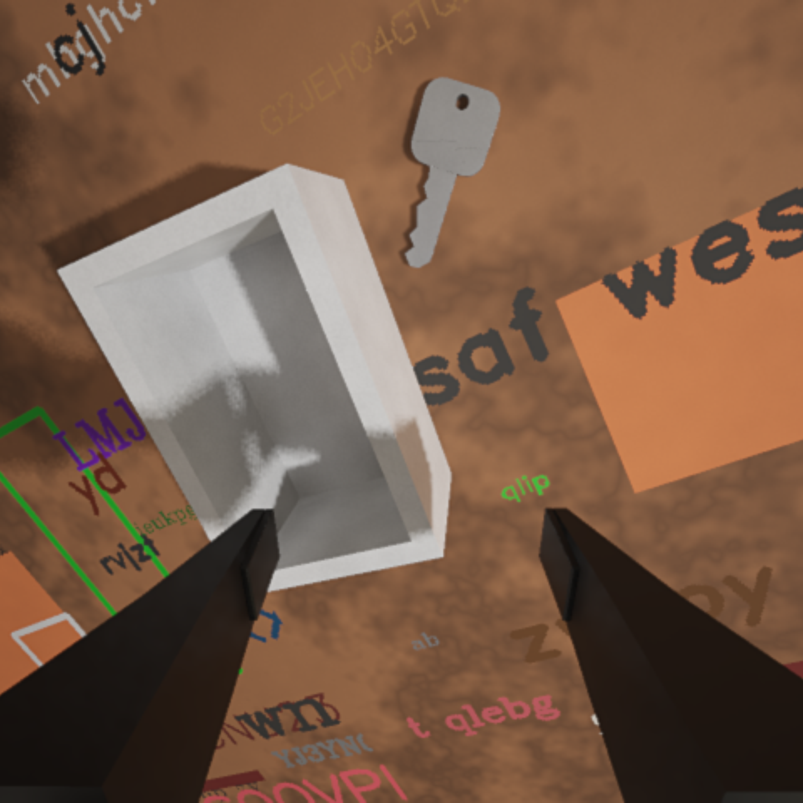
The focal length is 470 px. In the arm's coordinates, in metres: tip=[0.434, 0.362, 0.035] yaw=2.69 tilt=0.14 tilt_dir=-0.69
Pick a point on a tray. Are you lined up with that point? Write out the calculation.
Tray: pixel (275, 373)
Where the gripper would land: (433, 419)
Offset right in the picture ≈ -0.058 m
Offset up in the picture ≈ 0.016 m
Picture right, in the arm's axes = (cos(yaw), sin(yaw)) = (cos(2.69), sin(2.69)) = (-0.900, 0.436)
Picture up, in the arm's axes = (-sin(yaw), cos(yaw)) = (-0.436, -0.900)
Move = offset right × picture right + offset up × picture up = -0.058 × (-0.900, 0.436) + 0.016 × (-0.436, -0.900) = (0.045, -0.040) m
New position = tip + move = (0.434, 0.362) + (0.045, -0.040) = (0.479, 0.322) m
Distance to move = √(0.045² + (-0.040)²) = 0.060 m
Lined up (within 0.02 m)? 0.060 ≥ 0.02, so no
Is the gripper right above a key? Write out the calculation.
Key: pixel (449, 153)
Where the gripper would land: (433, 419)
Offset right in the picture ≈ 0.003 m
Offset up in the picture ≈ 0.087 m
Picture right, in the arm's axes = (cos(yaw), sin(yaw)) = (cos(2.69), sin(2.69)) = (-0.900, 0.436)
Picture up, in the arm's axes = (-sin(yaw), cos(yaw)) = (-0.436, -0.900)
Move = offset right × picture right + offset up × picture up = 0.003 × (-0.900, 0.436) + 0.087 × (-0.436, -0.900) = (-0.041, -0.077) m
New position = tip + move = (0.434, 0.362) + (-0.041, -0.077) = (0.393, 0.285) m
Distance to move = √((-0.041)² + (-0.077)²) = 0.087 m
Lined up (within 0.02 m)? 0.087 ≥ 0.02, so no
